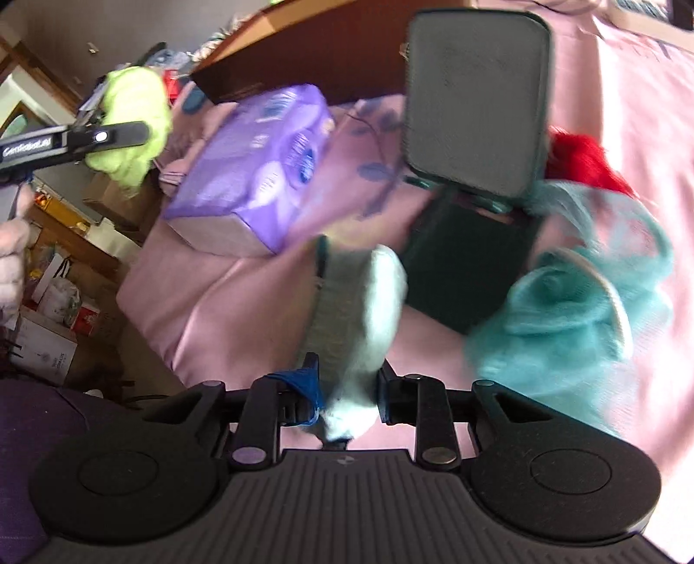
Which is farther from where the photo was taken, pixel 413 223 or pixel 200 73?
pixel 200 73

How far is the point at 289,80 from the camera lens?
282 millimetres

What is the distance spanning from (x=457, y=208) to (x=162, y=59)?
1084 mm

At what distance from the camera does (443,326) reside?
0.532 feet

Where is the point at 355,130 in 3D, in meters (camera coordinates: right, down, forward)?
(0.007, -0.142, 0.279)

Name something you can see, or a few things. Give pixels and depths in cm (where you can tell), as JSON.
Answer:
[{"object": "teal puff", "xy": [577, 304], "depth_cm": 10.0}, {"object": "purple tissue pack", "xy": [260, 165], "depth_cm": 21.4}, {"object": "dark phone stand", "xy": [477, 100], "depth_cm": 11.1}, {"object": "pale mint sock-like cloth", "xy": [360, 313]}]

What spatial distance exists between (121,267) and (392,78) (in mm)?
2695

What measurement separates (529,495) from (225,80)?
40.4 centimetres

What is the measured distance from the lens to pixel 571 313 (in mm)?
100

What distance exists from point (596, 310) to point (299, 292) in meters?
0.172

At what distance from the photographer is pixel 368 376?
0.122 m

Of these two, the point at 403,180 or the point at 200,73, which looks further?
the point at 200,73

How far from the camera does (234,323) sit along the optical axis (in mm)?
224

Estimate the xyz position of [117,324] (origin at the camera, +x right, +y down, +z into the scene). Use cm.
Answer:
(-150.8, 27.3, 171.3)

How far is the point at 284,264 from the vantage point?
0.752 ft

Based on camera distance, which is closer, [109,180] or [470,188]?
[470,188]

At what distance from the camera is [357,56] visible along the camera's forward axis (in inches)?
9.50

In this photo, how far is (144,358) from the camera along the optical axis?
5.096 feet
